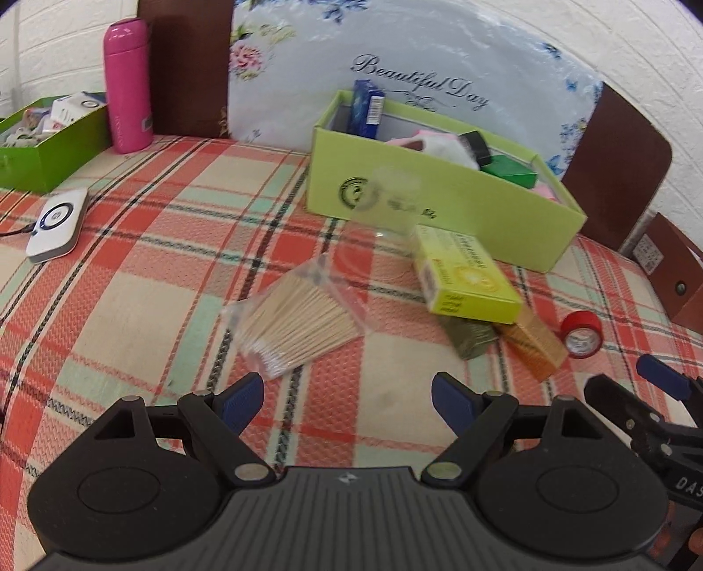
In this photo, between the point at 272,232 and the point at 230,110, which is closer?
the point at 272,232

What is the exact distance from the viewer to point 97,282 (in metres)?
0.207

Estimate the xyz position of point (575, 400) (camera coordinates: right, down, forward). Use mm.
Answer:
(73, 33, 82)

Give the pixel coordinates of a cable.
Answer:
(16, 232)

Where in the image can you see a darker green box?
(48, 141)

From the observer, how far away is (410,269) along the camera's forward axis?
0.286 m

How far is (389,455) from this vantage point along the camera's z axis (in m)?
0.181

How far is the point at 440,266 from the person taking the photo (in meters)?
0.229

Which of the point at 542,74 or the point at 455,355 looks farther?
the point at 542,74

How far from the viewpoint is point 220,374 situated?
192 mm

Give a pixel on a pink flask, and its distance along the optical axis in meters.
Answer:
(128,86), 0.285 meters

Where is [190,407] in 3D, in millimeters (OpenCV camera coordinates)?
(-46, 32, 84)

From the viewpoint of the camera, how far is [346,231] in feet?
0.980

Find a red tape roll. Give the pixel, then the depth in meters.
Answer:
(582, 334), 0.243 meters

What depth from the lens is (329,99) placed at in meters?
0.358

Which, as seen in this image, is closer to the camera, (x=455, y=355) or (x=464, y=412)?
(x=464, y=412)

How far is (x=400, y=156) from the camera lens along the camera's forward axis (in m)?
0.250

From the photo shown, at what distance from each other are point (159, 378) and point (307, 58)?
1.231ft

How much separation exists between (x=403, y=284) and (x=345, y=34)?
11.92 inches

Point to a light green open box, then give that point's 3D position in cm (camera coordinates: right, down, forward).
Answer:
(440,207), at (8.6, -8.3, 28.4)

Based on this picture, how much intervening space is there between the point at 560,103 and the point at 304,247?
0.388 m

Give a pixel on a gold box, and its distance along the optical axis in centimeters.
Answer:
[534, 343], 23.0 centimeters

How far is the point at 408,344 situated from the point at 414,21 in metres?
0.357
